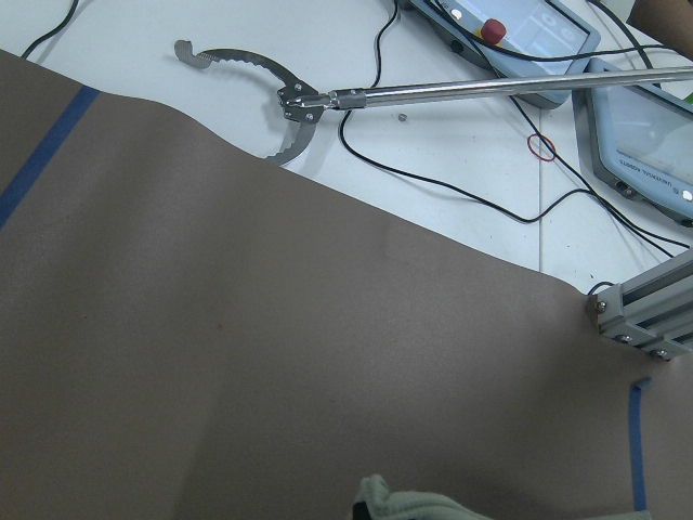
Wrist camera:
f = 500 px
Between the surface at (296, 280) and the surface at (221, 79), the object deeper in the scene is the surface at (221, 79).
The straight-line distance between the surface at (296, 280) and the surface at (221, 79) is 28.2 cm.
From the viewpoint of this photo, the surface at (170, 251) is 27.2 cm away.
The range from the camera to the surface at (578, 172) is 62.3 cm.
